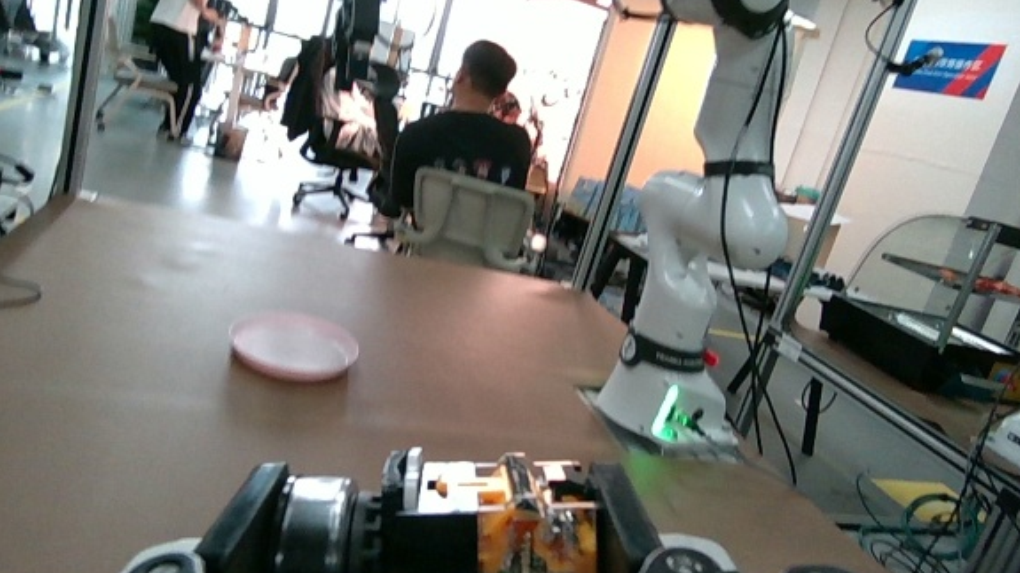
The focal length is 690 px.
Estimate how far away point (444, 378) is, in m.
1.06
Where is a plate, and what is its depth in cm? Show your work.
Location: (288, 346)
Endpoints: (233, 346), (357, 346)
Apparent size = 357 - 233 = 124 px
Physical size ≈ 18.3 cm
Distance from the camera = focal length · physical size / apparent size = 690 · 18.3 / 124 = 101.8 cm
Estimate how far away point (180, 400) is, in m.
0.81
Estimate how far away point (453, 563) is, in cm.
13.1
